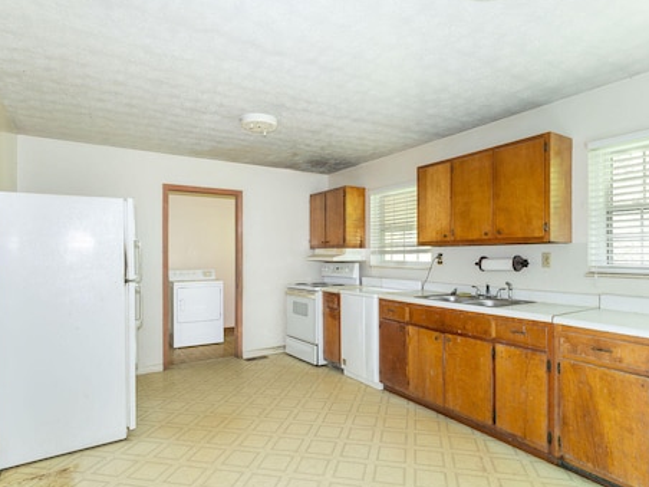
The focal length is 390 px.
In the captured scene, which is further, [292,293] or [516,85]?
[292,293]

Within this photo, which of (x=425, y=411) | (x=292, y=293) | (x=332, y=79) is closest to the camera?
(x=332, y=79)

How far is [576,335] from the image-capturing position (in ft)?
7.65

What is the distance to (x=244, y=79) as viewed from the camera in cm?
261

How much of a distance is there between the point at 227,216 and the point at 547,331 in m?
5.20

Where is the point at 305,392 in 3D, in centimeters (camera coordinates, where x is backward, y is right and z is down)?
(-365, -19, 142)

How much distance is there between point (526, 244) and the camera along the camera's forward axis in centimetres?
312

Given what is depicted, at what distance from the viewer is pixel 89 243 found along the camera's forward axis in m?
2.57

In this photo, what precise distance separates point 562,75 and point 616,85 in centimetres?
44

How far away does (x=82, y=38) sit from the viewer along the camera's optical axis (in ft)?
6.86

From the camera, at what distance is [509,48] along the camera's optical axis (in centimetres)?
227

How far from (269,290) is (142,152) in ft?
7.33

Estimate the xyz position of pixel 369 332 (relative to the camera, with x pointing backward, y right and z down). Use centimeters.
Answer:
(-386, 44, 89)

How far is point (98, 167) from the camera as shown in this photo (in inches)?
160

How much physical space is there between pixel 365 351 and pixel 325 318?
77cm

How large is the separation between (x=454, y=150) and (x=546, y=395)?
2305 millimetres

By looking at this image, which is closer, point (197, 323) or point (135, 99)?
point (135, 99)

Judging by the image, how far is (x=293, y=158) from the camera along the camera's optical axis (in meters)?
4.71

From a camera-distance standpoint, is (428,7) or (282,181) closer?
(428,7)

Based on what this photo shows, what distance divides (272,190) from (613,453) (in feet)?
13.8

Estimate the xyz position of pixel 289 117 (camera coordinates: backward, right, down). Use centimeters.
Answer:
(-332, -30, -107)

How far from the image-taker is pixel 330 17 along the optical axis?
1955 mm

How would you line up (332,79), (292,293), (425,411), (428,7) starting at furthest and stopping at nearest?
(292,293) > (425,411) > (332,79) > (428,7)
